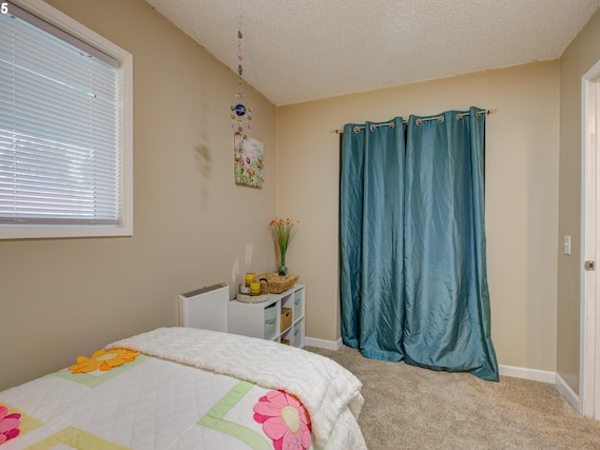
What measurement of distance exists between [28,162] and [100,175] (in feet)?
0.91

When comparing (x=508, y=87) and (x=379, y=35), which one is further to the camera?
(x=508, y=87)

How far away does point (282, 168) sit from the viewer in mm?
2967

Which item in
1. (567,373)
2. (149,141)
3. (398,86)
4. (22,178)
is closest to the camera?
(22,178)

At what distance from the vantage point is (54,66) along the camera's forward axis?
1.19 metres

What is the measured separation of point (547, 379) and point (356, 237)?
1.76 meters

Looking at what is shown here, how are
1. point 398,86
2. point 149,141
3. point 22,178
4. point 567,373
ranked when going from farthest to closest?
point 398,86
point 567,373
point 149,141
point 22,178

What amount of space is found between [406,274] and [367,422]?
114 cm

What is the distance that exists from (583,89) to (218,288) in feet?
8.78

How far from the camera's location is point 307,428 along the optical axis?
2.98 feet

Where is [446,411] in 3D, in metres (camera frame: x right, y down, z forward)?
(0.92, 1.17, 1.79)

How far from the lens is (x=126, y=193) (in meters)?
1.44

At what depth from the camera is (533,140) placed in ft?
7.14

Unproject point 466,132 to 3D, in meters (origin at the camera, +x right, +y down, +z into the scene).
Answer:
(1.33, -0.74, 2.28)

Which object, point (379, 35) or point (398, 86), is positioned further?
point (398, 86)

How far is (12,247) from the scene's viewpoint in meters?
1.05

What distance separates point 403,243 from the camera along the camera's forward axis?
2.43 meters

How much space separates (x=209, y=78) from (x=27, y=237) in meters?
1.51

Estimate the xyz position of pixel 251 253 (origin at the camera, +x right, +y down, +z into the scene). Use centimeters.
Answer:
(-44, 25, 252)

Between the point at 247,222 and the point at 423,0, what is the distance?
74.9 inches

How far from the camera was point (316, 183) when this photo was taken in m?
2.83

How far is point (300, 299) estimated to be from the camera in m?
2.73

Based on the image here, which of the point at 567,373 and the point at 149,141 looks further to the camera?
the point at 567,373
